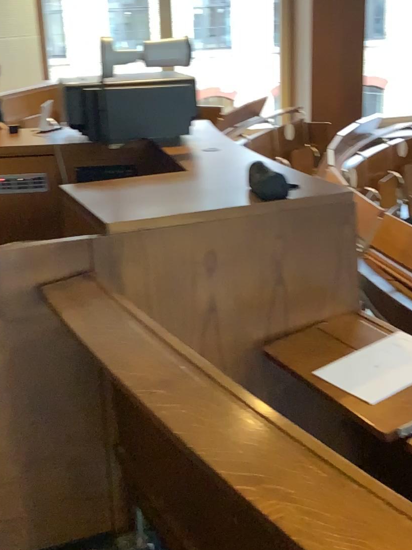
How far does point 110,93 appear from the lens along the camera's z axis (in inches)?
122

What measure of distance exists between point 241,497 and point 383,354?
1042 millimetres

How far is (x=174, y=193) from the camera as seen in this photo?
228 centimetres

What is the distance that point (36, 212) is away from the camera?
3.29 metres

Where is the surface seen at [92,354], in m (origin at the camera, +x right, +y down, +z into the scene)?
(-0.22, 0.15, 1.52)

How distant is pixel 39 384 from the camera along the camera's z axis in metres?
2.02

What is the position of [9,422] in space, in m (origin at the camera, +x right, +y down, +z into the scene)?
(-0.50, 0.37, 2.01)

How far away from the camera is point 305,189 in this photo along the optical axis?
2.19 meters

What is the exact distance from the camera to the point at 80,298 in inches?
68.8

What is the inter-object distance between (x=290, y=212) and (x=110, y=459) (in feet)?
2.70

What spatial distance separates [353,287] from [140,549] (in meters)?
0.95

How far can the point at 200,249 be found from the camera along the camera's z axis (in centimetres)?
207

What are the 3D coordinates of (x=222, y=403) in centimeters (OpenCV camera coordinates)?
(3, 20, 127)

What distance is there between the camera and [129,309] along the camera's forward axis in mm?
1687

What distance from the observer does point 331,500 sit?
1012 millimetres
